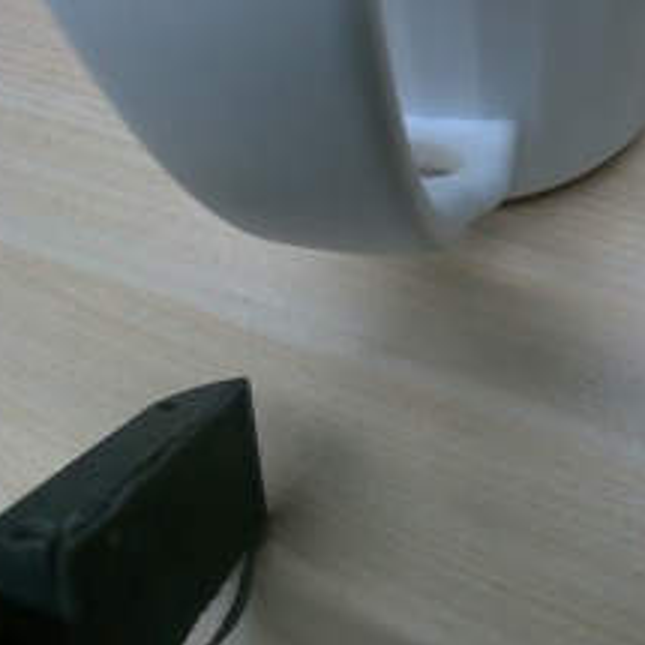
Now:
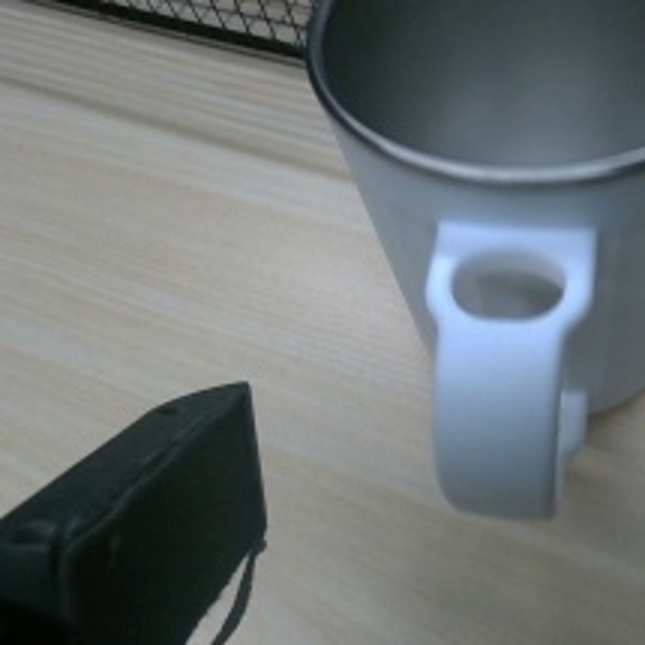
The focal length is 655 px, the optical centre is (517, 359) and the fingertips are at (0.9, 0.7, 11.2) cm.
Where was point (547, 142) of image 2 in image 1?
out of view
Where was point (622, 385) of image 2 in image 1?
[573, 153]
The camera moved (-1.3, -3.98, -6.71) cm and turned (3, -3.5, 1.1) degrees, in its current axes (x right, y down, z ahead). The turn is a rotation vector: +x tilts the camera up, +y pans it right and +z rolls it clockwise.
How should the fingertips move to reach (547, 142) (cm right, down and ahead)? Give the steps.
Same point in image 1: out of view, so can't triangulate
Estimated depth ≈ 17.9 cm
Right of the camera = (x − centre x) × depth / focal length = (547 − 517) × 17.9 / 655 = 0.8 cm
Down from the camera = (y − centre y) × depth / focal length = (142 − 359) × 17.9 / 655 = -5.9 cm
Offset = (right, down, depth) − fingertips = (0.8, -5.9, 17.9) − (0.9, 0.7, 11.2) = (-0.1, -6.6, 6.7) cm
Between the fingers? no
